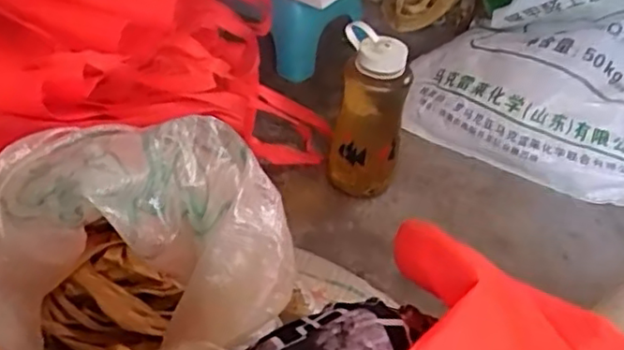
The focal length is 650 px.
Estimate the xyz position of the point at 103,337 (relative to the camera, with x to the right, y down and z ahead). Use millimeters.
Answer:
(-208, 162, 650)

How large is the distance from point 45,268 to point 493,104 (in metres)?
0.756

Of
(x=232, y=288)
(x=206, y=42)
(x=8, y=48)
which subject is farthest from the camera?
(x=206, y=42)

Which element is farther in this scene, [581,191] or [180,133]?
[581,191]

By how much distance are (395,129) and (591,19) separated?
0.471 metres

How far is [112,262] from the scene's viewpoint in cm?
69.2

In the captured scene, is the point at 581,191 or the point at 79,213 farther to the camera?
the point at 581,191

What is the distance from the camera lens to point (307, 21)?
1.151 metres

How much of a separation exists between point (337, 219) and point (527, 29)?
54.5cm

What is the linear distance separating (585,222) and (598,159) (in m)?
0.115

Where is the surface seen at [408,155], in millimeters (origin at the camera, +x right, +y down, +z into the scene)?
(164, -32, 1095)

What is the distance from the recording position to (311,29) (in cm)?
116.0

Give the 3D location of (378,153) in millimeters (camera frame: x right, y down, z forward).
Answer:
(101, -32, 979)

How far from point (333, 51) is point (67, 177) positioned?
76.4 cm

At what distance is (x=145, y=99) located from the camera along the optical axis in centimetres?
83.0

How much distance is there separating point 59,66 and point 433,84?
632 mm

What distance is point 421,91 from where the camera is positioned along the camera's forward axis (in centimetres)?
113.5

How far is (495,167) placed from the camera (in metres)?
1.086

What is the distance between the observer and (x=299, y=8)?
44.76 inches

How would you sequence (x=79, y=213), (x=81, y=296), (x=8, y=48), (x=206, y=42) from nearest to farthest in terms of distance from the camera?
1. (x=79, y=213)
2. (x=81, y=296)
3. (x=8, y=48)
4. (x=206, y=42)

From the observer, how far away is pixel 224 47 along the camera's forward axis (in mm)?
1015

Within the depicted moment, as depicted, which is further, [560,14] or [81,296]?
[560,14]

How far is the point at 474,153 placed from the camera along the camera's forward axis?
110.5 centimetres
